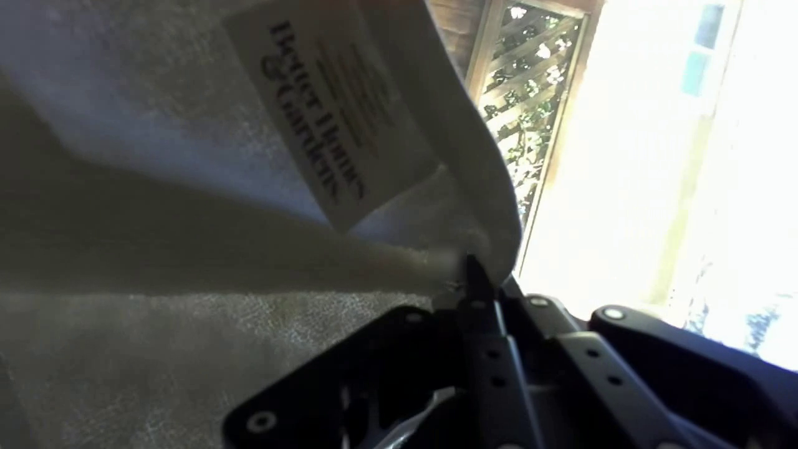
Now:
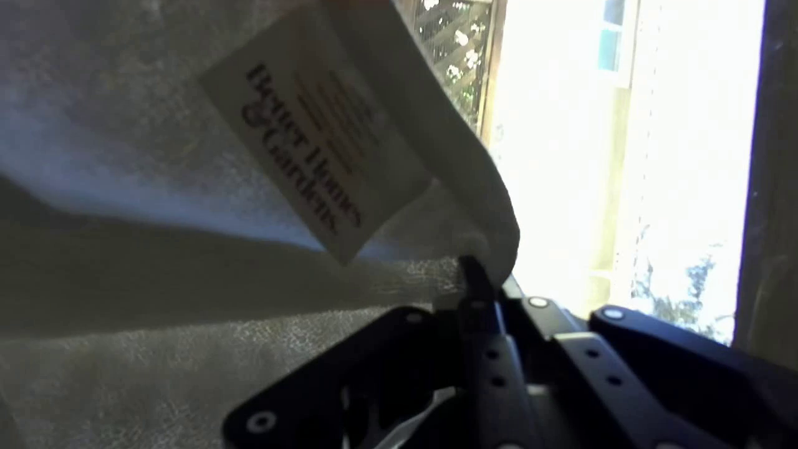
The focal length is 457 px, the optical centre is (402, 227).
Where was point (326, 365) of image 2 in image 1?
on the gripper
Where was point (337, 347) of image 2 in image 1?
on the gripper
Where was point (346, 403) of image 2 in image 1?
on the gripper
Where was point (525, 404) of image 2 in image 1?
on the gripper
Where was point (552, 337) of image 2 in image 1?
on the gripper
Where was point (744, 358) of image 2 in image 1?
on the gripper
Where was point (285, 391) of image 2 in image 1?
on the gripper
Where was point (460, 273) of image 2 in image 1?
on the gripper
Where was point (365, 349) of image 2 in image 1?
on the gripper
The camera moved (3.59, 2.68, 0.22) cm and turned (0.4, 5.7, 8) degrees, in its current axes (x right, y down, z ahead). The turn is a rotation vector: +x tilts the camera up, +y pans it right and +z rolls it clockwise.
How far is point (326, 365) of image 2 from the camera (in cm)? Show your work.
Match in image 1: it moves with the camera, so can't triangulate
Depth by eye ≈ 10.0 cm
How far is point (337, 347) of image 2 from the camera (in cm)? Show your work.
Match in image 1: it moves with the camera, so can't triangulate
Depth by eye ≈ 10.8 cm
